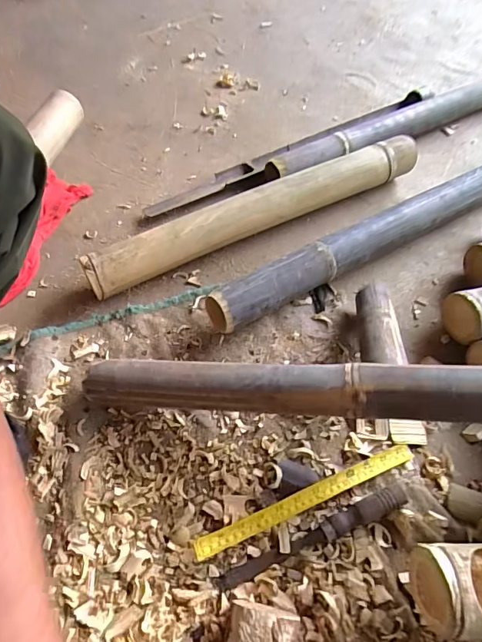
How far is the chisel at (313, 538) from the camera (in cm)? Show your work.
Endpoints: (214, 582), (405, 492)
True size ≈ 23.9 cm
Size in the image = √((405 - 214)² + (582 - 492)²) = 211 px
Focal length ≈ 430 px
Depth = focal length × true size / size in the image = 430 × 23.9 / 211 = 48.7 cm
